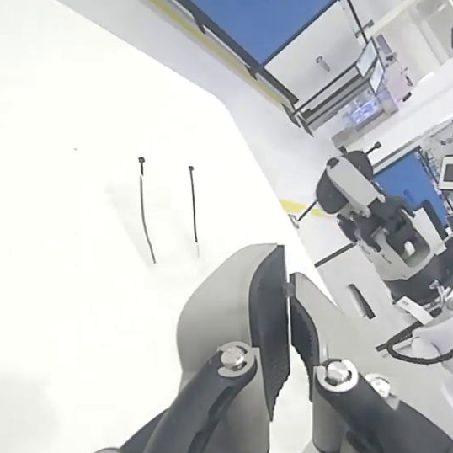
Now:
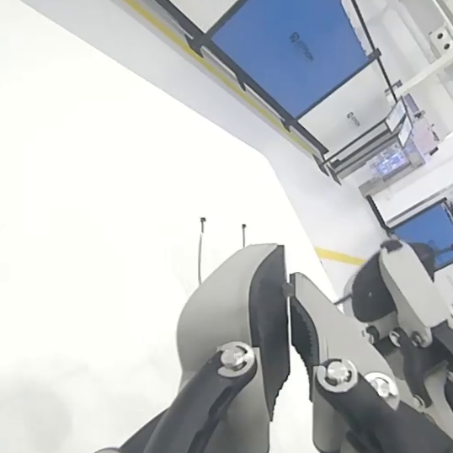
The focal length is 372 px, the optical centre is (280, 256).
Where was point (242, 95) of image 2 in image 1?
[201, 39]
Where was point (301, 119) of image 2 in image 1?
[267, 66]
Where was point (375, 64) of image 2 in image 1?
[343, 1]
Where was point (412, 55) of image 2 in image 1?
out of view
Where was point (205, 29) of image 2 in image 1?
out of view
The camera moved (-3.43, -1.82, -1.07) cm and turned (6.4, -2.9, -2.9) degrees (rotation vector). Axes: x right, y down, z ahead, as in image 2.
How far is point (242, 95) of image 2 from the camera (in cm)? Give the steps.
Same point in image 1: (201, 39)
Lens distortion: small
Without the rotation = (201, 39) rotated by (-6.4, 2.9, 2.9) degrees = (234, 90)
Shift in x = 234 - 242 = -8 px, too small to triangulate
Depth ≈ 210.3 cm
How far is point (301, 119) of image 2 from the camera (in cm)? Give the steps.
Same point in image 1: (267, 66)
Lens distortion: small
Without the rotation = (267, 66) rotated by (-6.4, 2.9, 2.9) degrees = (294, 116)
Shift in x = 294 - 301 = -7 px, too small to triangulate
Depth ≈ 239.5 cm
